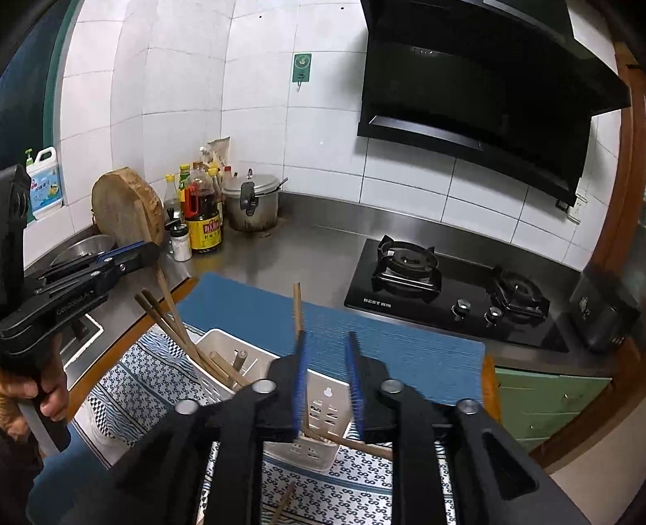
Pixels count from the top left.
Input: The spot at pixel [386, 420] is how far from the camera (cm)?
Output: 6.9
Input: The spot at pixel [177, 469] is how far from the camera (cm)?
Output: 4.2
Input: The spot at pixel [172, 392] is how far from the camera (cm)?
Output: 32.5
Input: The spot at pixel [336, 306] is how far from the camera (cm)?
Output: 60.8
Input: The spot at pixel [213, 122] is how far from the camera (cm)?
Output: 90.3
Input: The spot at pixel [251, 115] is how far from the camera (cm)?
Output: 91.2
